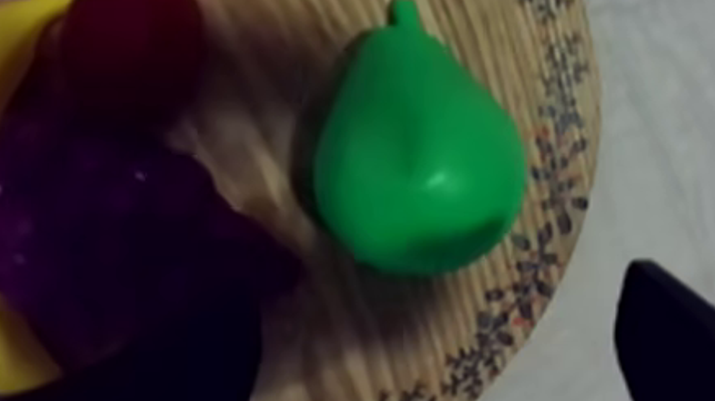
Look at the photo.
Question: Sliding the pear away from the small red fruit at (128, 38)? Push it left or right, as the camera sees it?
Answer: right

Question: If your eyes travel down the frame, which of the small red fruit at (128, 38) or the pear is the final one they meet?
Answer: the pear

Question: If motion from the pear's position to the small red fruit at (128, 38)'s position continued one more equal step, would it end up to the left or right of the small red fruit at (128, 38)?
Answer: left

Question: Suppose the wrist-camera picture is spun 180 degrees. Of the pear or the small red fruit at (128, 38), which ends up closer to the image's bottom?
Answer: the small red fruit

